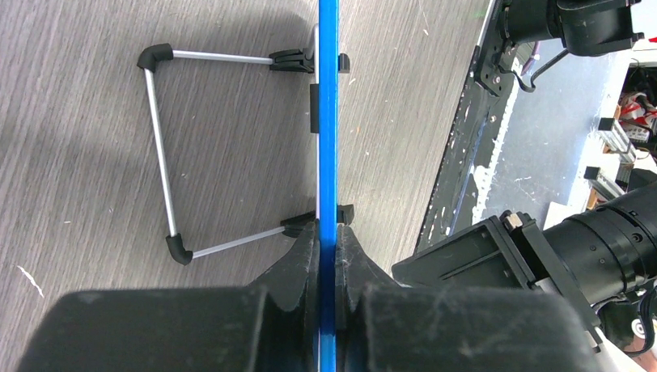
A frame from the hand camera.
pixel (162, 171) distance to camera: 0.256 m
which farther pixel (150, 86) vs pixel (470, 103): Pixel (470, 103)
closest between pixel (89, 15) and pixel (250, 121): Pixel (89, 15)
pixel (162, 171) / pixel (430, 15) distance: 0.332 m
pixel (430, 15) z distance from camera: 0.397 m
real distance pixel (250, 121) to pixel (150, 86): 0.078 m
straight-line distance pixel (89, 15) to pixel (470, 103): 0.425 m
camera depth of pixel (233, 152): 0.287 m
